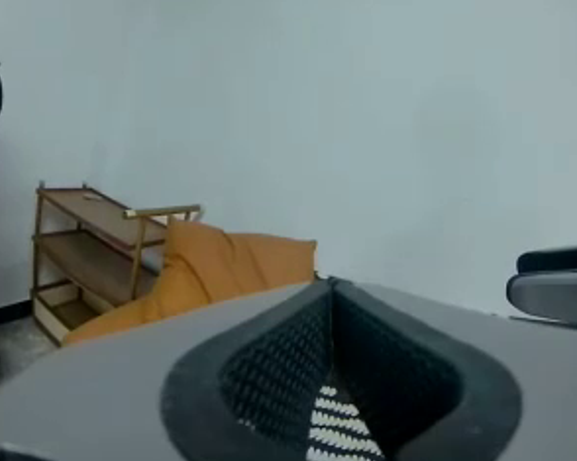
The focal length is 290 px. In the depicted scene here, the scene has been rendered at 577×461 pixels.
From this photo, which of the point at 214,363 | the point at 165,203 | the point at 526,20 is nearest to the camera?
the point at 214,363

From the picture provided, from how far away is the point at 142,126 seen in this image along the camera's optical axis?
122.4 centimetres

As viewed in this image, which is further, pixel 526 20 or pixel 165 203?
pixel 165 203

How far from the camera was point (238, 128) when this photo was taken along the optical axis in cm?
107.7

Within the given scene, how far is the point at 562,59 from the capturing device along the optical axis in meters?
0.650

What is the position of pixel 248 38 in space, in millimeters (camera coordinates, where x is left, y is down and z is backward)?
(176, -736, -988)

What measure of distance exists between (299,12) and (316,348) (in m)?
1.162

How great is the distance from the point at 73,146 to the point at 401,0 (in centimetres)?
152.5

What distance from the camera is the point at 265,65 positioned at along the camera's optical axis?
0.990m

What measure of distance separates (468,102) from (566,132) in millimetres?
374

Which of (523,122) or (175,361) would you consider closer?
(175,361)

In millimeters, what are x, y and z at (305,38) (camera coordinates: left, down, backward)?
(-50, -693, -921)

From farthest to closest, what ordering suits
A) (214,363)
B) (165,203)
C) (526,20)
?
(165,203) > (526,20) > (214,363)

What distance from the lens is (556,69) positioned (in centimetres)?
66.8

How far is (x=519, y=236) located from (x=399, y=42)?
794 mm

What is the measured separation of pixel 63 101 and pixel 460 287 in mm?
1731

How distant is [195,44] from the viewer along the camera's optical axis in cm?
106.6

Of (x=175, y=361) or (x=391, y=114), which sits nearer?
(x=175, y=361)

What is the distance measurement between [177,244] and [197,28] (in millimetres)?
899

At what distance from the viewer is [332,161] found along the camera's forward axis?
3.251ft

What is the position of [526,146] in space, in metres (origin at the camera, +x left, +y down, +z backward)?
(-0.788, -0.233, -0.772)

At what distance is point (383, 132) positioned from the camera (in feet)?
2.996

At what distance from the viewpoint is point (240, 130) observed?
1075 millimetres
